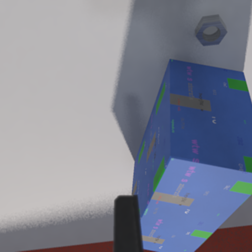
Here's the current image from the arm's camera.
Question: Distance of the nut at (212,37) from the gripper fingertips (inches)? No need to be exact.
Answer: 5in

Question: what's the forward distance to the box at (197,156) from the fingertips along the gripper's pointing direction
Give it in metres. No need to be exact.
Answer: 0.05m

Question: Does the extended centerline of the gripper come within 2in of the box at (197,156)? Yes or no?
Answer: Yes

